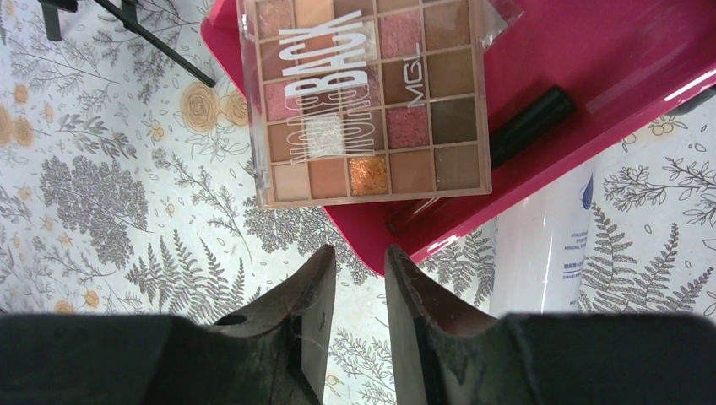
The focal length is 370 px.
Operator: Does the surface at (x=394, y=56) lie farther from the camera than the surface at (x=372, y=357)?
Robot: no
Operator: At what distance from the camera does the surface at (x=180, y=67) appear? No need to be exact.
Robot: 29 cm
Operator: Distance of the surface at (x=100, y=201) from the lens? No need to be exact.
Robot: 35 cm
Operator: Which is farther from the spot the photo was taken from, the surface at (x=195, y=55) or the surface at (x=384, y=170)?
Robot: the surface at (x=195, y=55)
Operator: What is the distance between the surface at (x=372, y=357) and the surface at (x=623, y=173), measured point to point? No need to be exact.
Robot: 20 cm
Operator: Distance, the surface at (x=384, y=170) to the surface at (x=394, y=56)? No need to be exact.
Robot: 5 cm
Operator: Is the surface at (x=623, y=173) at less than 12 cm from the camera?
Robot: no
